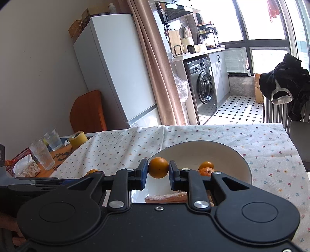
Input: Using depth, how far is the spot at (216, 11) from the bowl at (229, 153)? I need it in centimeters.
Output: 281.3 centimeters
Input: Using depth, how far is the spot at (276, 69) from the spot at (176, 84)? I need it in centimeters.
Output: 92.5 centimeters
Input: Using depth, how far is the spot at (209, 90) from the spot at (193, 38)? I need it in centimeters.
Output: 124.2 centimeters
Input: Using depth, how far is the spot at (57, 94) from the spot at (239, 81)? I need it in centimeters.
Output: 272.7 centimeters
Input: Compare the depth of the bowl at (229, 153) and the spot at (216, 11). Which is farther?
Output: the spot at (216, 11)
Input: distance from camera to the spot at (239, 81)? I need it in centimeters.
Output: 224.8 centimeters
